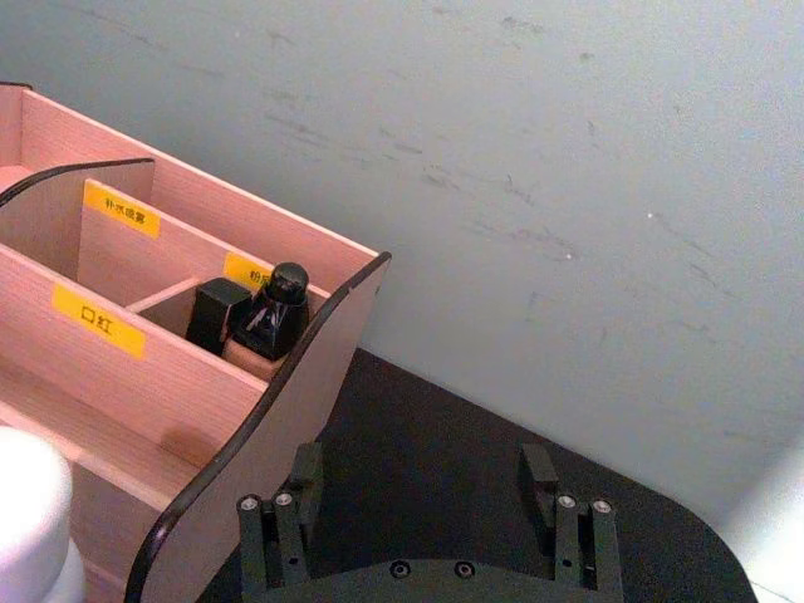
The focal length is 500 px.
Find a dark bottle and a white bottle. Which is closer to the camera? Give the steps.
Dark bottle: at (278, 319), depth ≈ 21.8 cm
White bottle: at (40, 559), depth ≈ 9.3 cm
Compare the depths: 9.3 < 21.8
Closer to the camera: white bottle
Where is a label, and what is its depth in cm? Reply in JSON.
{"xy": [96, 319], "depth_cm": 21.7}
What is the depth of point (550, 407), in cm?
43.2
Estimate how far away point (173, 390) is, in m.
0.217
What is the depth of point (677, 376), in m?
0.392
